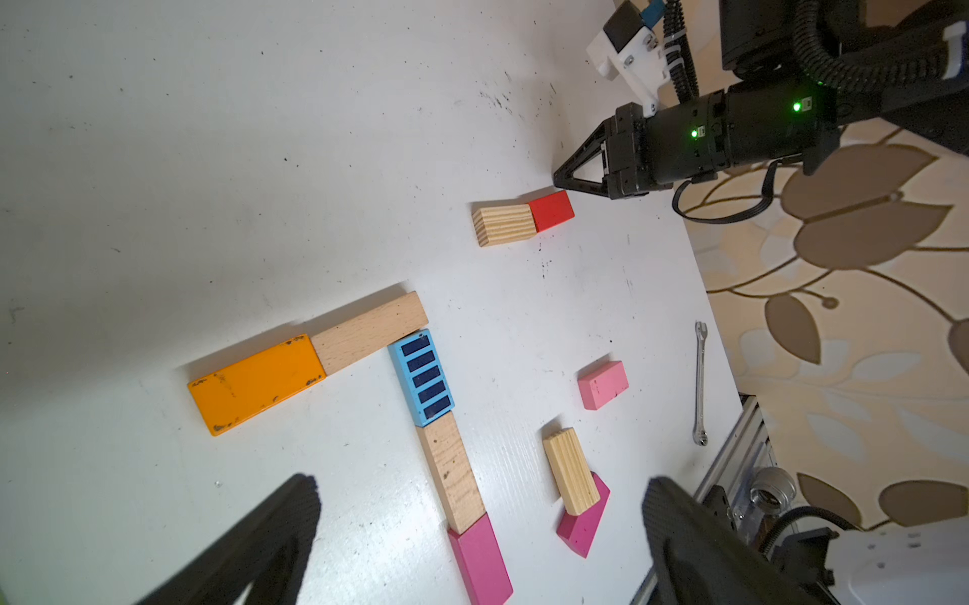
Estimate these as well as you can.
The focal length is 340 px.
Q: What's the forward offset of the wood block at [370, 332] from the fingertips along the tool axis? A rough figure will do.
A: 0.12 meters
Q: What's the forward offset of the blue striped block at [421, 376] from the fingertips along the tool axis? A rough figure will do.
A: 0.12 meters
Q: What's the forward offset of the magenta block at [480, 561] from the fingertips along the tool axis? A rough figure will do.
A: 0.07 meters
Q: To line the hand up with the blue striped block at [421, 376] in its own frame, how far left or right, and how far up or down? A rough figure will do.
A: left: 0.04 meters; down: 0.06 meters
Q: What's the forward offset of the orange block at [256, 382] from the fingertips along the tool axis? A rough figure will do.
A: 0.08 meters
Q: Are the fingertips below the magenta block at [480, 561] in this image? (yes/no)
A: no
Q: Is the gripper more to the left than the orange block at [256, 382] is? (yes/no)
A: no
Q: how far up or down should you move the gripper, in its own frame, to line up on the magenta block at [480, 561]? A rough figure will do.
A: down: 0.17 meters
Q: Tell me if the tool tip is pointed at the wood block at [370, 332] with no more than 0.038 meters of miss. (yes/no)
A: no
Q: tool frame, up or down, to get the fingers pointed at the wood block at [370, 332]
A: down
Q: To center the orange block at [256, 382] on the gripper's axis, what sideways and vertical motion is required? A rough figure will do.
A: left: 0.12 meters; down: 0.03 meters
